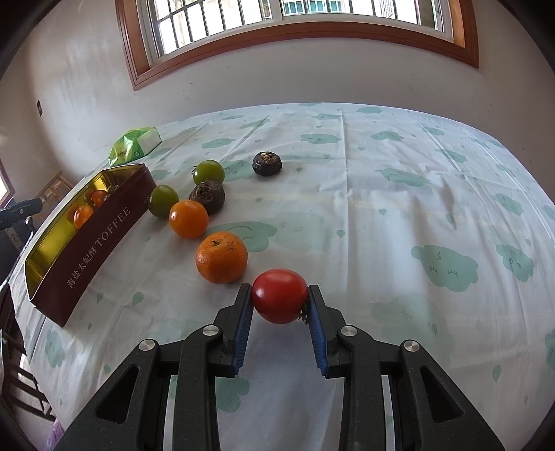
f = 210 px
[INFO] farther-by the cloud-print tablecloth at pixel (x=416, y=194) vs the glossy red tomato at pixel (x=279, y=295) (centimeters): 8.8
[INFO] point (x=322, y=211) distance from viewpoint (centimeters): 19.2
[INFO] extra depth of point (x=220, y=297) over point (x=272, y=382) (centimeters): 4.4
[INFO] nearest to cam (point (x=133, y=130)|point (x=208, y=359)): point (x=208, y=359)
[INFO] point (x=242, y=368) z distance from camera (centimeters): 10.8
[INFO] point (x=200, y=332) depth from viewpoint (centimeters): 7.6
